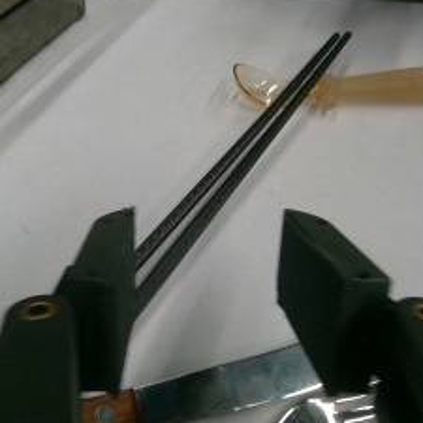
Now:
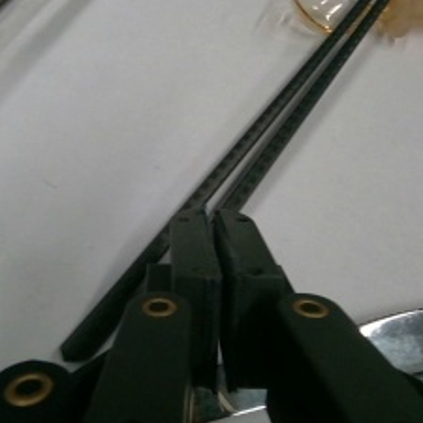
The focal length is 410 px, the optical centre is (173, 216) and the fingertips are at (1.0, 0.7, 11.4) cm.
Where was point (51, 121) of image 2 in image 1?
[32, 180]
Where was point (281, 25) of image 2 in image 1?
[230, 101]
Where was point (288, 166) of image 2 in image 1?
[232, 215]
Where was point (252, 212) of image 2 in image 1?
[198, 254]
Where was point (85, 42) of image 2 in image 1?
[65, 116]
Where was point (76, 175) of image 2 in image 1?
[50, 224]
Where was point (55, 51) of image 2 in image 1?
[39, 123]
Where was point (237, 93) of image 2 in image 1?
[190, 155]
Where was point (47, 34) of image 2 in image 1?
[34, 110]
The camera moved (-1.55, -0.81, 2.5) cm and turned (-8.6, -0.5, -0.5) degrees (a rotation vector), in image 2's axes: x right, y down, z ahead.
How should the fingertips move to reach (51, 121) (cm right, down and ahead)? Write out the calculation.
In image 1: (32, 180)
Lens distortion: small
Without the rotation = (32, 180) rotated by (8.6, 0.5, 0.5) degrees = (33, 116)
Shift in x = 33 - 51 = -18 px
Pixels from centre = 33 - 173 = -140 px
Depth = (focal length * move right - pixels from centre * move ahead) / shift = (410 * (-1.55) - (-140) * 2.5) / (-18) = (-635.5 - (-350)) / (-18) = -285.5 / (-18) = 15.9 cm
Right of the camera = (x - centre x) * depth / focal length = (51 - 173) * 15.9 / 410 = -4.7 cm
Down from the camera = (y - centre y) * depth / focal length = (121 - 216) * 15.9 / 410 = -3.7 cm
From the fingertips = (right, down, depth) - fingertips = (-4.7, -3.7, 15.9) - (1.0, 0.7, 11.4) = (-5.7, -4.4, 4.5) cm
Would the fingertips close on that exact spot? no
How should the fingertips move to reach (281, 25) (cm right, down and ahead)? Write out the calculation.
In image 1: (230, 101)
Lens distortion: small
Without the rotation = (230, 101) rotated by (8.6, 0.5, 0.5) degrees = (238, 32)
Shift in x = 238 - 281 = -43 px
Pixels from centre = 238 - 173 = 65 px
Depth = (focal length * move right - pixels from centre * move ahead) / shift = (410 * (-1.55) - 65 * 2.5) / (-43) = (-635.5 - 162.5) / (-43) = -798 / (-43) = 18.6 cm
Right of the camera = (x - centre x) * depth / focal length = (281 - 173) * 18.6 / 410 = 4.9 cm
Down from the camera = (y - centre y) * depth / focal length = (25 - 216) * 18.6 / 410 = -8.7 cm
From the fingertips = (right, down, depth) - fingertips = (4.9, -8.7, 18.6) - (1.0, 0.7, 11.4) = (3.9, -9.4, 7.2) cm
Would the fingertips close on that exact spot? no
